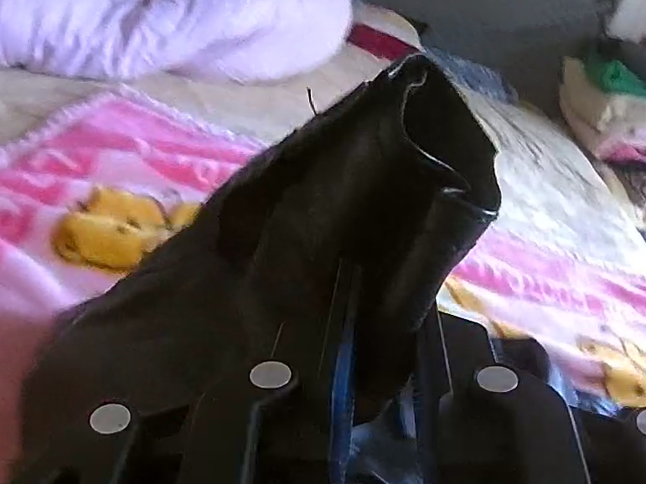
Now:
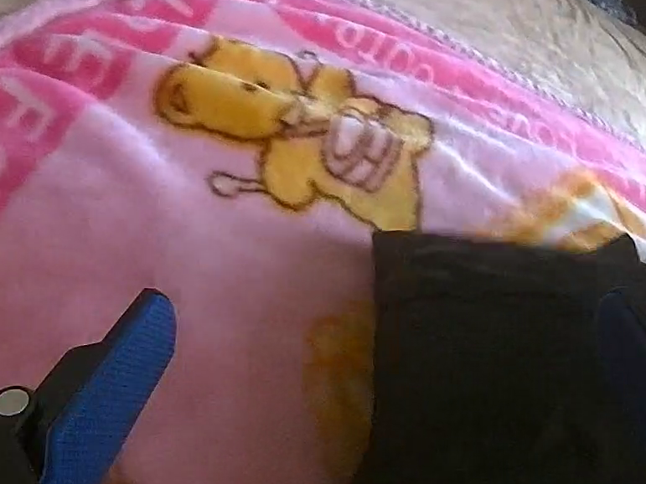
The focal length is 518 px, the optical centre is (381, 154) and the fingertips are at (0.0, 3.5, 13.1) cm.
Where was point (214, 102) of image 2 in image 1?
[95, 242]
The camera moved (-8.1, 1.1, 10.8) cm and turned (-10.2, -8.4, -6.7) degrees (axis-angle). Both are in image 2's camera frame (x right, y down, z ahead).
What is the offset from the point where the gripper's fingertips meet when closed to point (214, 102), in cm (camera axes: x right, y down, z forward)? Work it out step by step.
In image 1: (95, 242)
Lens distortion: too large to triangulate
Estimated depth: about 32.5 cm
Right of the camera: about -10.9 cm
Down from the camera: about -3.4 cm
Offset = (right, down, depth) - fingertips = (-10.9, -3.4, 32.5) - (0.0, 3.5, 13.1) = (-10.9, -6.9, 19.4) cm
Is that point where the fingertips would close? no
